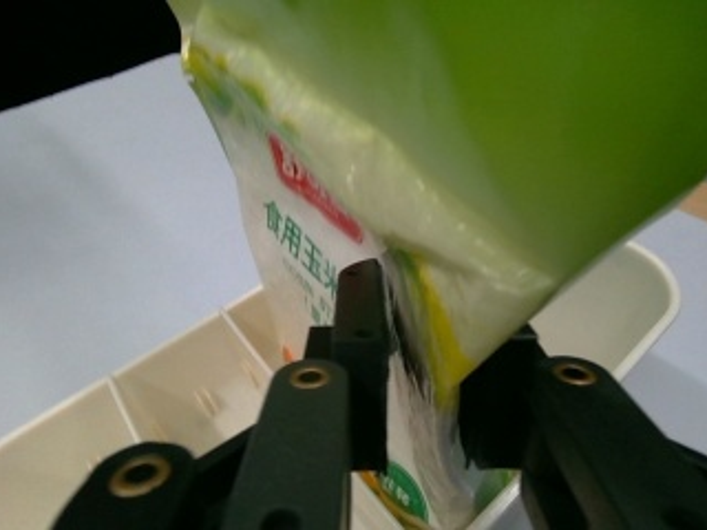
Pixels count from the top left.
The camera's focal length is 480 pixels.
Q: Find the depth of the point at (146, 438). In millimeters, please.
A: Approximately 215 mm
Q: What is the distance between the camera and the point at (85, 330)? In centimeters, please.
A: Approximately 28.7 cm
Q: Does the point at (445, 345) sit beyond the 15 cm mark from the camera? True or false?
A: False
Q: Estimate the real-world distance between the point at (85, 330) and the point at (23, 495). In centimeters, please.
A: Approximately 11.5 cm
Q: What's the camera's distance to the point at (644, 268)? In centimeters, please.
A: Approximately 16.5 cm
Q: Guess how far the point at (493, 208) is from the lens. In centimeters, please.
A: Approximately 6.6 cm
